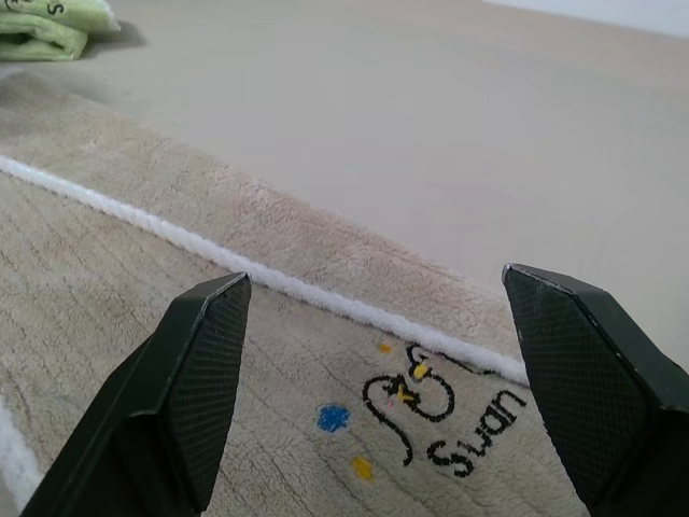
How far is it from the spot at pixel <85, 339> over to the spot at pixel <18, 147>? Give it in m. Close to 0.177 metres.
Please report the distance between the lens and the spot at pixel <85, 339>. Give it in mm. Roughly 170 millimetres.
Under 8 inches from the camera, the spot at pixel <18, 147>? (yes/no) no
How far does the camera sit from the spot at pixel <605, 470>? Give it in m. Around 0.067 metres.
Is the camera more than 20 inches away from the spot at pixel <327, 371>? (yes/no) no
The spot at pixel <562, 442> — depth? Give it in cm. 7.9 centimetres, roughly.
